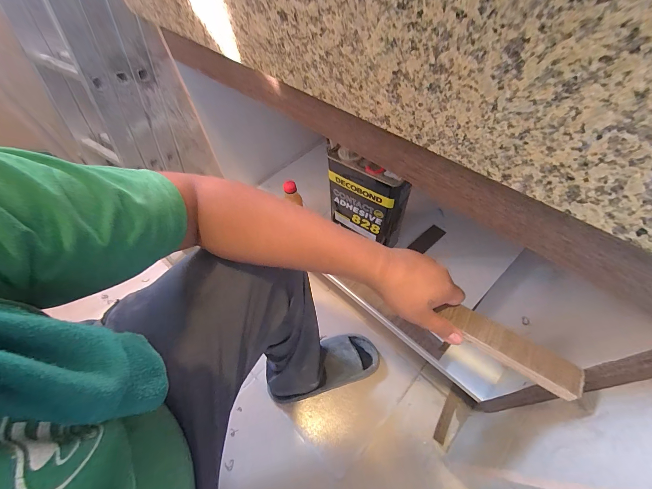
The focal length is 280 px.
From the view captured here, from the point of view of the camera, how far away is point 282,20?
0.942 feet

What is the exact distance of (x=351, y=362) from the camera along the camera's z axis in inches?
27.34

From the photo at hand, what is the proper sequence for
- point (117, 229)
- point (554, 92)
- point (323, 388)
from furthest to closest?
point (323, 388)
point (117, 229)
point (554, 92)

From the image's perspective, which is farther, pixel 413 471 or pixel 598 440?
pixel 413 471

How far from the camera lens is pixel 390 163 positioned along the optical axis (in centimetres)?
34.0

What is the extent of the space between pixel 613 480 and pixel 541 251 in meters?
0.194

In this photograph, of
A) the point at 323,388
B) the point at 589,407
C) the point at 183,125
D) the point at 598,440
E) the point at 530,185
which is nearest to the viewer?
the point at 530,185

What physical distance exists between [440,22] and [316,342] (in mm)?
543

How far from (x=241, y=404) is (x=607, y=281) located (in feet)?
2.451

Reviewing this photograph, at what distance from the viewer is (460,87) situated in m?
0.201

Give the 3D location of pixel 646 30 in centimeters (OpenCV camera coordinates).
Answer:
(14.8, -9.8, 13.0)

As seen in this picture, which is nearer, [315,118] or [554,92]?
[554,92]

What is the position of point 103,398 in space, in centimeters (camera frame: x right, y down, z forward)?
(-14.0, 9.7, 17.7)

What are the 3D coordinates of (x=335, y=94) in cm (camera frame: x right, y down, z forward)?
(1.0, -15.5, 29.2)

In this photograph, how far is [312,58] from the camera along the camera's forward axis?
0.286m

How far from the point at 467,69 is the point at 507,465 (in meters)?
0.485

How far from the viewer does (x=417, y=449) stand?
2.119 feet

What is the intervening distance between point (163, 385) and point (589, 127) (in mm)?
347

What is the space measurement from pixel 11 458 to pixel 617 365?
1.598 feet

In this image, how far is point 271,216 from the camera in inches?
12.77

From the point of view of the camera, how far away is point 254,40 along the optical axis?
33.4 cm

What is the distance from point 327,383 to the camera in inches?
26.20
